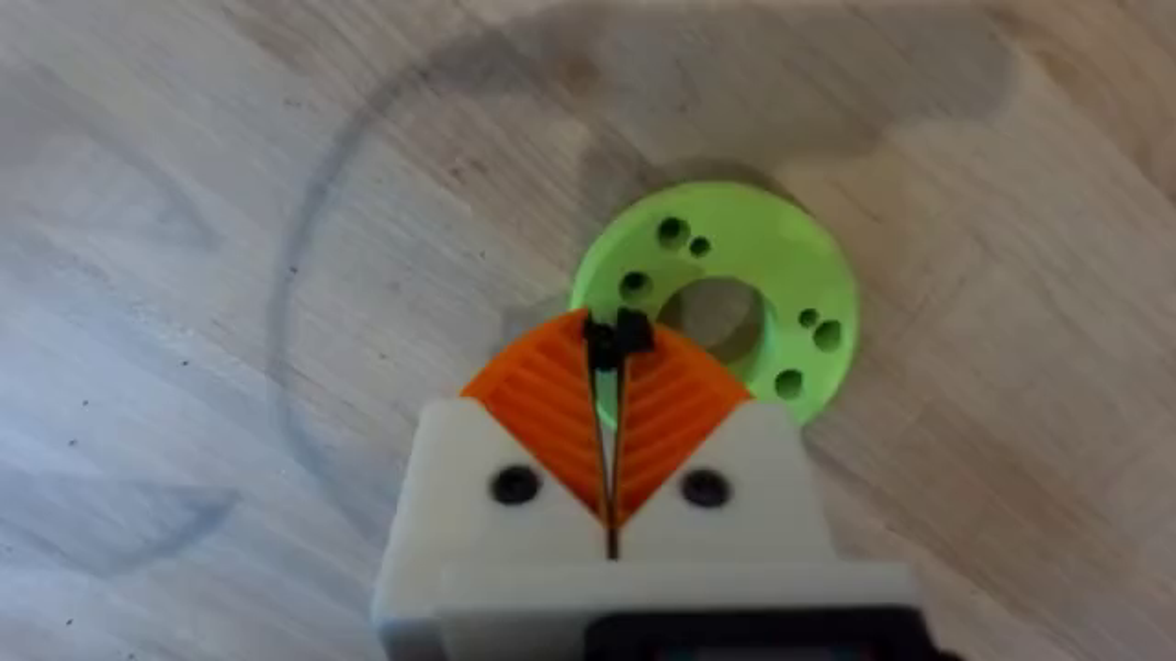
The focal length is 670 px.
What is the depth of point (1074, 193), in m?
0.23
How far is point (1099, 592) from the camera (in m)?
0.27
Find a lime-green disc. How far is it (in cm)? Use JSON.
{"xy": [704, 230], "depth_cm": 20.0}
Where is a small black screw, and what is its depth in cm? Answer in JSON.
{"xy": [517, 483], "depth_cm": 13.2}
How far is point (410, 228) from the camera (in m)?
0.21
